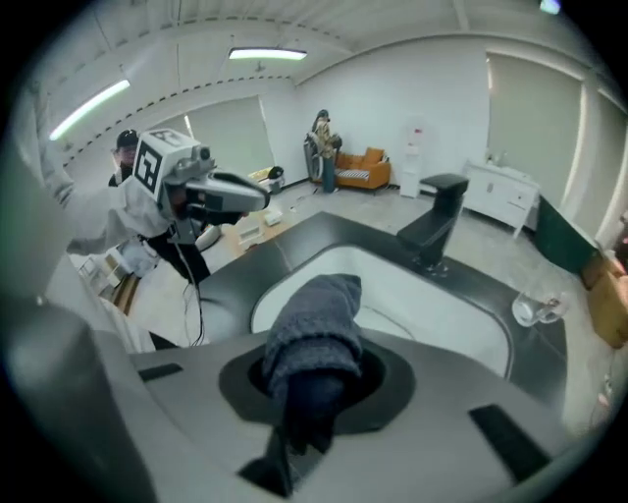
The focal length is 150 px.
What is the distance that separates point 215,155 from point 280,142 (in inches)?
63.23

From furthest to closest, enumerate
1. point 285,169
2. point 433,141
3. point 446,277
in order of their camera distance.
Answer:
point 285,169
point 433,141
point 446,277

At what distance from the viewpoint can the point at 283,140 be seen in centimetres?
323.0

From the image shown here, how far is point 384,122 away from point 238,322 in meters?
3.263

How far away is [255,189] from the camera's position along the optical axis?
0.604ft

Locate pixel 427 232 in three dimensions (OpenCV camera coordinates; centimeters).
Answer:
(15.0, -2.5, 17.9)

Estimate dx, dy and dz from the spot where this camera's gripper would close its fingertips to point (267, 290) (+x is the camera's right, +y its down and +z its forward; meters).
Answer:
(-0.106, 0.033, 0.198)

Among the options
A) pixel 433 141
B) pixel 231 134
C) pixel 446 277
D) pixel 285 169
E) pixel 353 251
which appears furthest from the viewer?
pixel 285 169

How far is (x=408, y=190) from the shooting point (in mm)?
2188

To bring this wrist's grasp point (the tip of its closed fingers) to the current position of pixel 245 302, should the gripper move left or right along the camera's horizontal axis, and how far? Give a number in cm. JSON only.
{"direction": "left", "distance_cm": 14.9}

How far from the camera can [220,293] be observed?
30.8cm

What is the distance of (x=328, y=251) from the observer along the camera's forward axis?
386 mm

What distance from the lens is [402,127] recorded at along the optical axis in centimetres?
185.7

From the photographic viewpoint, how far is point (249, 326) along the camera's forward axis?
0.241m

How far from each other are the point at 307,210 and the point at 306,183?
1817mm

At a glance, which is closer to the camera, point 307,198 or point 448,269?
point 448,269

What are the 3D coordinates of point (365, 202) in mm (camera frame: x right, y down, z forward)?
(749, -780, 2296)

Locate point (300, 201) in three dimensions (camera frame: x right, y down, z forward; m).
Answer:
(-0.370, -0.956, 2.806)

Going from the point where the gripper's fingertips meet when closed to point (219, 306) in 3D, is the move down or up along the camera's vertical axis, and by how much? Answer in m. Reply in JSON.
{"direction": "down", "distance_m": 0.069}

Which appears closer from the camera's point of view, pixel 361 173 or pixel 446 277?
pixel 446 277

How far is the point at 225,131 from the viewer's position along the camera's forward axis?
2.463 metres

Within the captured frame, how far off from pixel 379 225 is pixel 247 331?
1.810 metres

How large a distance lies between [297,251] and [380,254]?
0.210 m

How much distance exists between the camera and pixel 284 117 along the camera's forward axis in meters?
2.921

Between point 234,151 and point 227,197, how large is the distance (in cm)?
394.2

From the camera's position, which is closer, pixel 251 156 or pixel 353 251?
pixel 353 251

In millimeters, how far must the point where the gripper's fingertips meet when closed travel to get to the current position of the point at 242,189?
173
